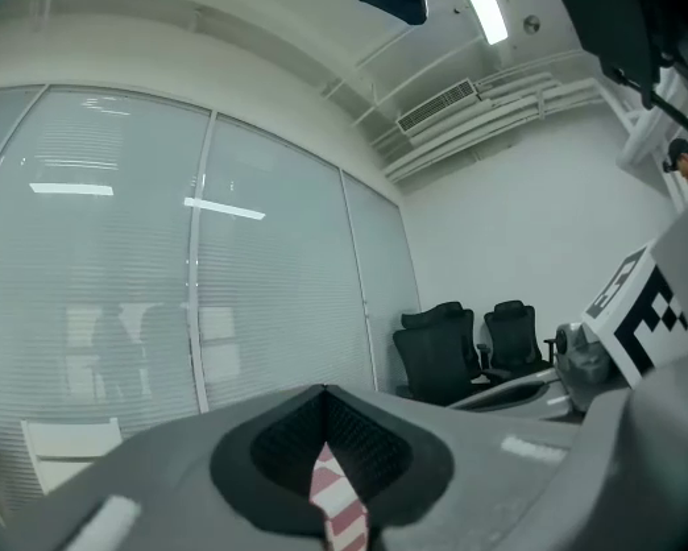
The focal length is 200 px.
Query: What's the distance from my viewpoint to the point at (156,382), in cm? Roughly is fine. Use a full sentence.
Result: The distance from the camera to the point at (156,382) comes out to 45 centimeters.
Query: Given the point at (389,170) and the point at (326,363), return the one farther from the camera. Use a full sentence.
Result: Between the point at (389,170) and the point at (326,363), the object deeper in the scene is the point at (389,170).
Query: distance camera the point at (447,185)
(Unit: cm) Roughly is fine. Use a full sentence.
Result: The depth of the point at (447,185) is 231 centimeters.
